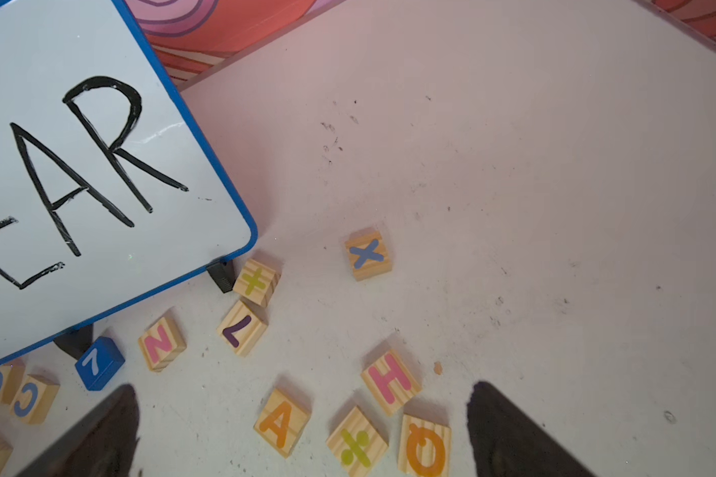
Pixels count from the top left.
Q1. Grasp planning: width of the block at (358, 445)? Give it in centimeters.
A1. My estimate is 3.1 cm.

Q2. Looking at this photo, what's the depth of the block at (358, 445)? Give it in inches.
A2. The camera is 9.0 in from the block at (358, 445).

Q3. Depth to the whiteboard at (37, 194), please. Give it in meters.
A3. 0.252 m from the camera.

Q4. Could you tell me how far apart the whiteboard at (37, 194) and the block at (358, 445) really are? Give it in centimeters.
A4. ~28.3 cm

